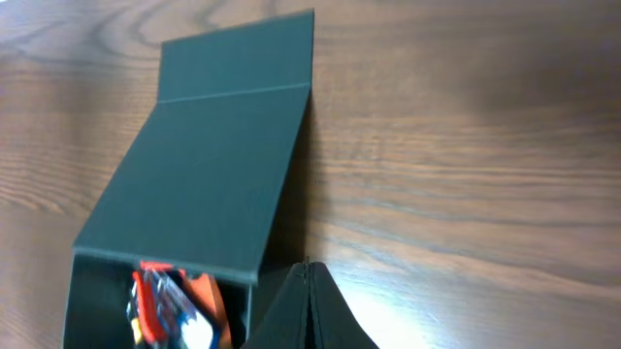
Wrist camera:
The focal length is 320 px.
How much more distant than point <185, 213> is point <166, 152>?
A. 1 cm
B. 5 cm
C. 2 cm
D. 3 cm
B
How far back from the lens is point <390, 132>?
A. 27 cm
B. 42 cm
A
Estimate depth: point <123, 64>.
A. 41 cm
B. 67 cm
A
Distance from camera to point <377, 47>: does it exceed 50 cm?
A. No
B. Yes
A
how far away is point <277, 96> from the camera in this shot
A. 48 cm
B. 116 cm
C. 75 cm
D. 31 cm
D
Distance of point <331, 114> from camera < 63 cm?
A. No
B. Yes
B
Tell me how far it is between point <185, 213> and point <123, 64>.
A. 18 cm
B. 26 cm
B
